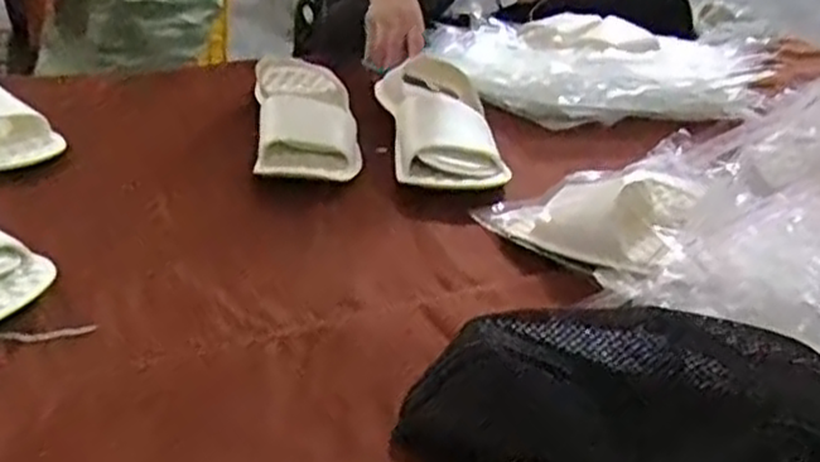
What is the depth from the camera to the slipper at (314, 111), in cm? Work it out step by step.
Edge pixels: (299, 58), (299, 177)
Physical span across the line of sight: about 12.5 cm
Apparent span = 177 - 58 = 119 px
Focal length: about 850 px
Depth = focal length * physical span / apparent span = 850 * 12.5 / 119 = 89.3 cm
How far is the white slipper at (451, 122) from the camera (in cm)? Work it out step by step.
Edge pixels: (418, 54), (475, 189)
Physical span across the line of sight: about 15.5 cm
Apparent span = sqrt((475 - 418)^2 + (189 - 54)^2) = 147 px
Depth = focal length * physical span / apparent span = 850 * 15.5 / 147 = 89.6 cm
